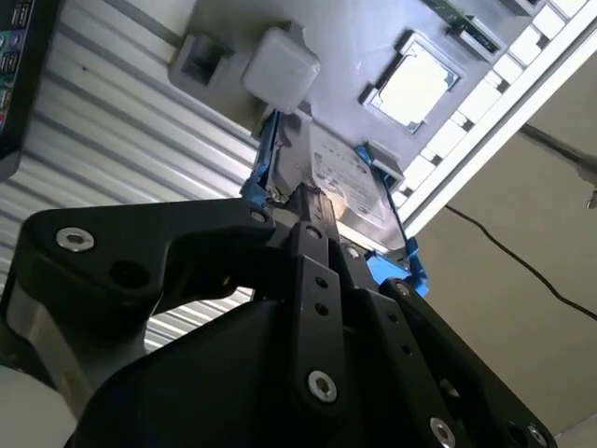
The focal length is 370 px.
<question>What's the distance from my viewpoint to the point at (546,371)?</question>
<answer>About 188.6 cm from the camera.</answer>
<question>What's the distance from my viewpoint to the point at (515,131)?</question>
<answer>About 32.6 cm from the camera.</answer>
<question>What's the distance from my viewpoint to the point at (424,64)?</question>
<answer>About 28.2 cm from the camera.</answer>
